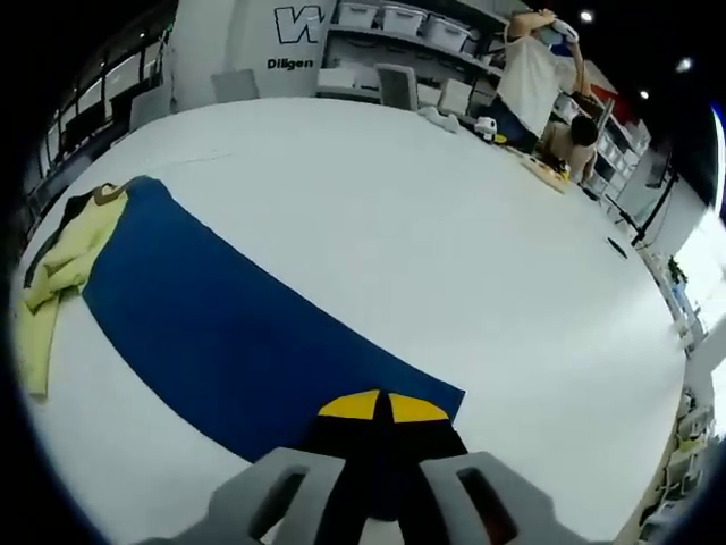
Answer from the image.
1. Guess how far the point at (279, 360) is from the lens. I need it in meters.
0.113 meters.
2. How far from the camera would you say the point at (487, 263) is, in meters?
0.211 meters.
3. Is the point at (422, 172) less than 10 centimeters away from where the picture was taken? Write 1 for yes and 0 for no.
0
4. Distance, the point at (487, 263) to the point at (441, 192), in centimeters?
12.7 centimeters.
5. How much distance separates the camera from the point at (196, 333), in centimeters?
10.8 centimeters.
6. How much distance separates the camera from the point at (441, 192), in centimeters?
28.6 centimeters.
